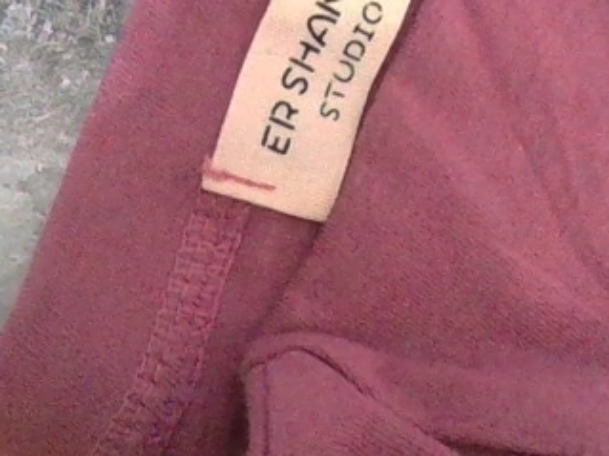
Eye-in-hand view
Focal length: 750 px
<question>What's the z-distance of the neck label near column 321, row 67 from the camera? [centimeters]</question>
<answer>9.4</answer>
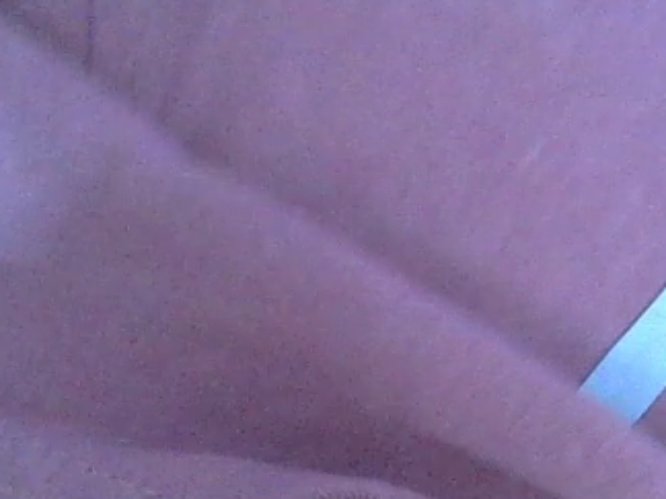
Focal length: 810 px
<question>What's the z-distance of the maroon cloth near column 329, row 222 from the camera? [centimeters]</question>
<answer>11.5</answer>
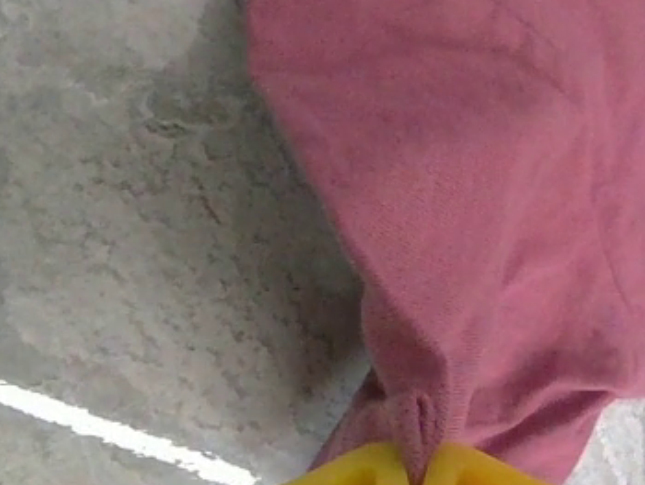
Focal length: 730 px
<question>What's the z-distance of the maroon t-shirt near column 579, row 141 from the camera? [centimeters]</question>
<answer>17.8</answer>
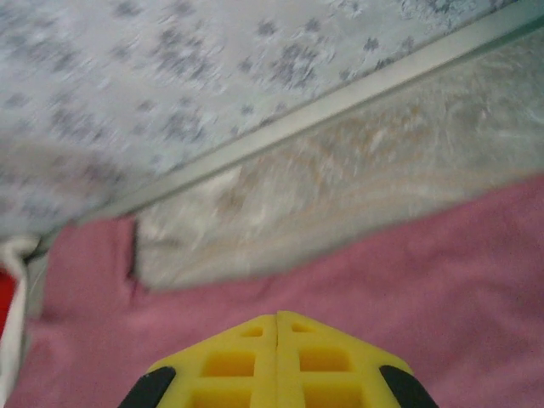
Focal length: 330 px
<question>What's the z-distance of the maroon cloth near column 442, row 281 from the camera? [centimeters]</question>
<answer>21.1</answer>
